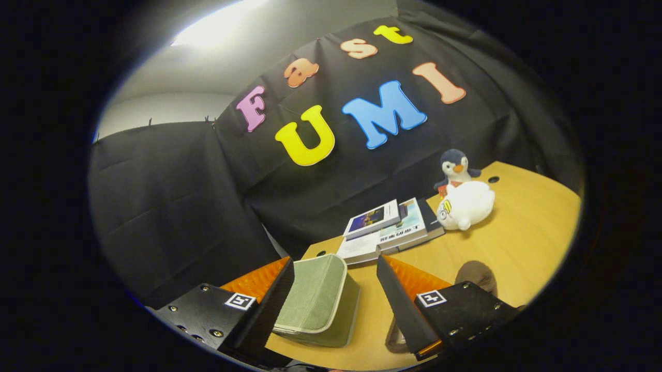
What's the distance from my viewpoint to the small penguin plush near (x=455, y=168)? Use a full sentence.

The camera depth at the small penguin plush near (x=455, y=168) is 46.4 cm.

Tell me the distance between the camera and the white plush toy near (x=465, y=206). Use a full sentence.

The picture puts the white plush toy near (x=465, y=206) at a depth of 37.9 cm.

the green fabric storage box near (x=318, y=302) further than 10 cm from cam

Yes

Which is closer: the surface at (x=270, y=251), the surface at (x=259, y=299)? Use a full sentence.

In this photo, of the surface at (x=270, y=251) and the surface at (x=259, y=299), the one closer to the camera is the surface at (x=259, y=299).

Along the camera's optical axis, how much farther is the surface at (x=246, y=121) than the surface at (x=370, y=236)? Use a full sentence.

From the camera, the surface at (x=246, y=121) is more distant than the surface at (x=370, y=236) by 40.9 cm.

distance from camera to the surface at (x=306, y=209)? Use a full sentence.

As far as I can tell, the surface at (x=306, y=209) is 102.9 cm from the camera.

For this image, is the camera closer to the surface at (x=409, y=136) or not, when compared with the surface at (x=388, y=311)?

No

